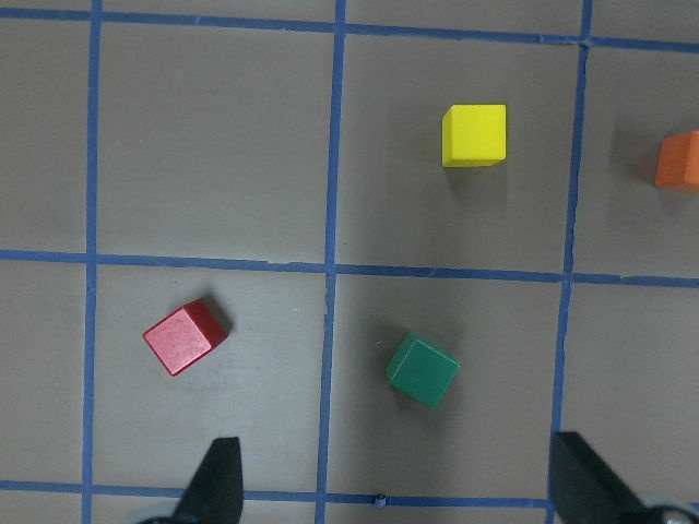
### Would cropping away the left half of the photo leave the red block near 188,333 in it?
No.

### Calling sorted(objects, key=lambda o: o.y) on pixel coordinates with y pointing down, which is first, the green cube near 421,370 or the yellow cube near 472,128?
The yellow cube.

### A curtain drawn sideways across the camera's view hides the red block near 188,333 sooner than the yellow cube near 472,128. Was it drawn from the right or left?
Left.

